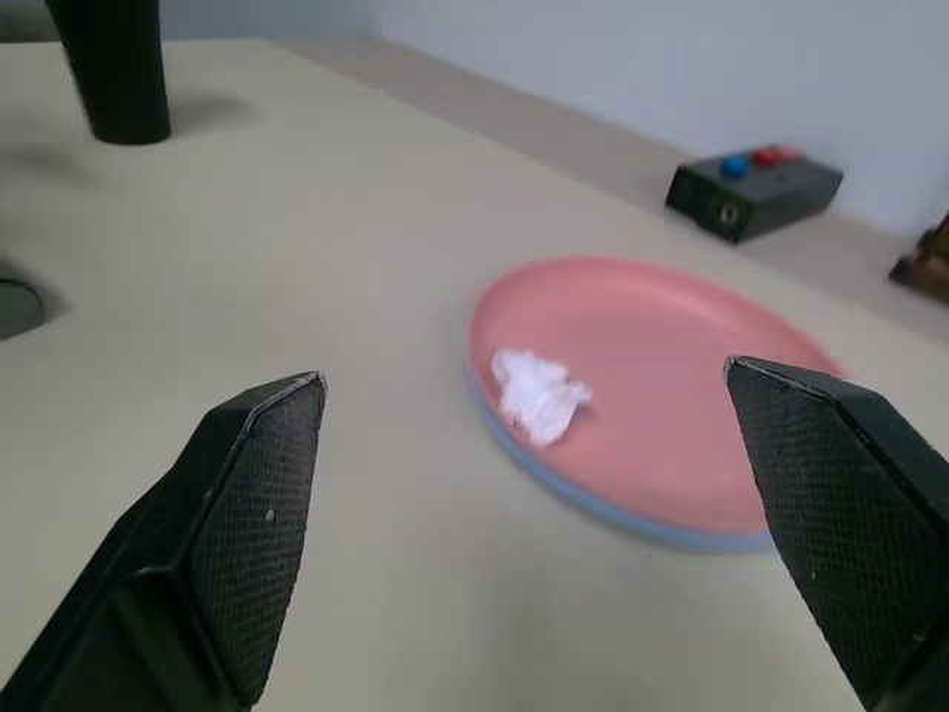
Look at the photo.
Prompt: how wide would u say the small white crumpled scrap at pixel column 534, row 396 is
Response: About 5.2 cm.

